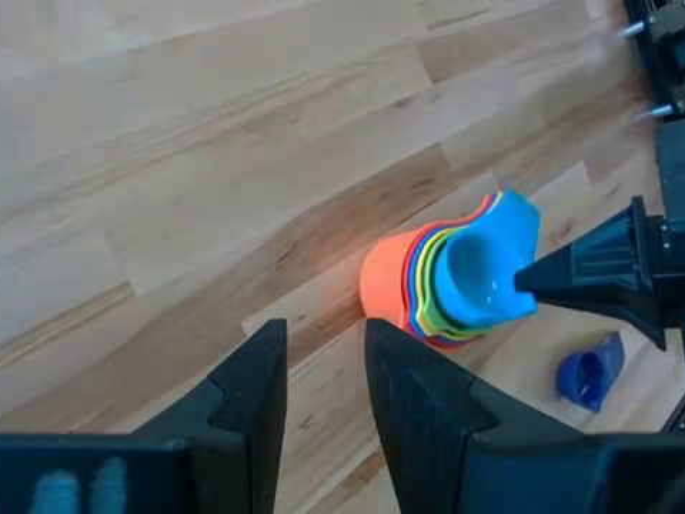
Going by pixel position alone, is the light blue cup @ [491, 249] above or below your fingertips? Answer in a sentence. The light blue cup @ [491, 249] appears above the fingertips in the photo.
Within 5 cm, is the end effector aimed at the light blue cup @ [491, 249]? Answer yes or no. No
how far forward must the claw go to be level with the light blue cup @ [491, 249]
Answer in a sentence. Ignoring sideways offset, the light blue cup @ [491, 249] is ahead of the fingertips along the tool axis by 18.0 cm.
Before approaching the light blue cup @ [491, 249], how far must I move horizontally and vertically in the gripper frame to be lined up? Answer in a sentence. To center the light blue cup @ [491, 249] on the tool axis, the gripper moves 11.7 cm to the right and 3.7 cm down.
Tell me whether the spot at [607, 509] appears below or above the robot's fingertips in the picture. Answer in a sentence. In the picture, the spot at [607, 509] is below the robot's fingertips.
